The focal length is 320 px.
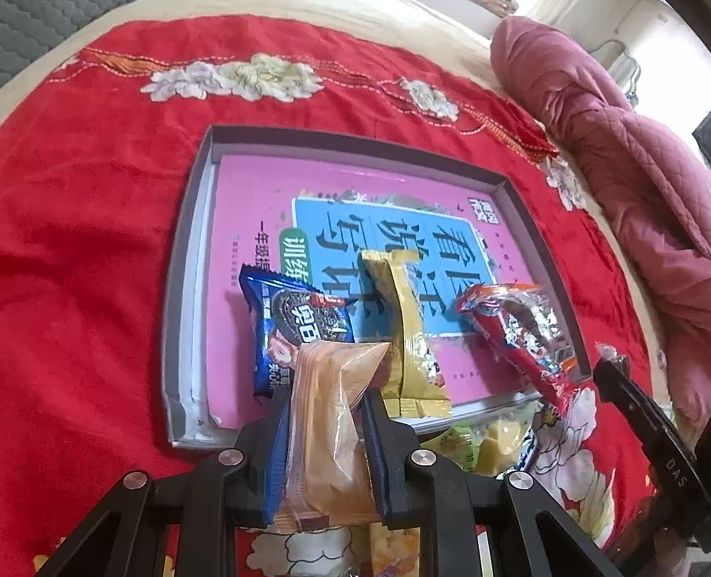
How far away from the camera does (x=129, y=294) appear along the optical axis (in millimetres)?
152

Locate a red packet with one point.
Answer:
(519,337)

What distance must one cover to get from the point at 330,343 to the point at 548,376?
0.15 m

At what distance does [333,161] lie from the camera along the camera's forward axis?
0.26 meters

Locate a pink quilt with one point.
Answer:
(649, 176)

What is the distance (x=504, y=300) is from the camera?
0.22 meters

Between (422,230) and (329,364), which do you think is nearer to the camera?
(329,364)

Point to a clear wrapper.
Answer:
(332, 415)

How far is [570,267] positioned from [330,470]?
0.37 m

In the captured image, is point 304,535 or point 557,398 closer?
point 304,535

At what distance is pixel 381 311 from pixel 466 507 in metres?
0.15

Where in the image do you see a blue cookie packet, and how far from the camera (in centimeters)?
(286, 321), 15.4 centimeters

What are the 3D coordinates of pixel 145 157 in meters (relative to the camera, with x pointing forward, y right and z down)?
(0.196, -0.160, -0.107)

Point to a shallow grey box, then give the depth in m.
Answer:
(176, 290), 0.148 m

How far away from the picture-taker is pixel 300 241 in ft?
0.70

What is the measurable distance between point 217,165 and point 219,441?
198 mm

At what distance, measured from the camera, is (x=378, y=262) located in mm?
205

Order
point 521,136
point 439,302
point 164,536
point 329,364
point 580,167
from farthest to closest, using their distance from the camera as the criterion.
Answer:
point 580,167 → point 521,136 → point 439,302 → point 329,364 → point 164,536

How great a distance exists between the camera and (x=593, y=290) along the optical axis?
327 millimetres

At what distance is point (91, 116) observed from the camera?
0.20m

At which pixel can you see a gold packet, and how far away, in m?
(408,332), 0.162 m

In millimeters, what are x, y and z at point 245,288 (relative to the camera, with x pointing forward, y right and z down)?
(162, -58, 0)

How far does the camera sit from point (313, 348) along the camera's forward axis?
4.66 inches
